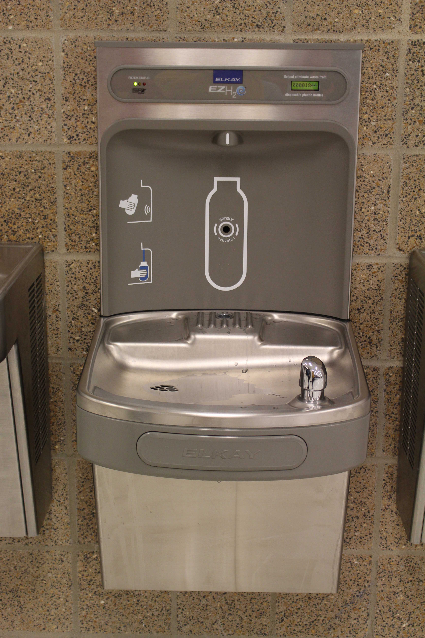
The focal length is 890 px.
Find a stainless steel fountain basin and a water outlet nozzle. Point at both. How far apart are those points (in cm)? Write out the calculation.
Stainless steel fountain basin: at (220, 395), depth ~ 147.7 cm
Water outlet nozzle: at (313, 379), depth ~ 138.3 cm
Gap in the image plane ~ 14.7 cm
Depth gap = 147.7 - 138.3 = 9.4 cm
Straight-line distance = sqrt(gap in the image plane**2 + depth gap**2) = sqrt(14.7**2 + 9.4**2) = 17.4 cm
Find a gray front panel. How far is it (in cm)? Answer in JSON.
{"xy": [316, 439], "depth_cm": 134.7}
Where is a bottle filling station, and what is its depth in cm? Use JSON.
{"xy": [225, 318], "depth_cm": 161.5}
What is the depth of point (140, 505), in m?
1.567
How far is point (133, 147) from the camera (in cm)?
156.0
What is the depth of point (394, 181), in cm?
161.6
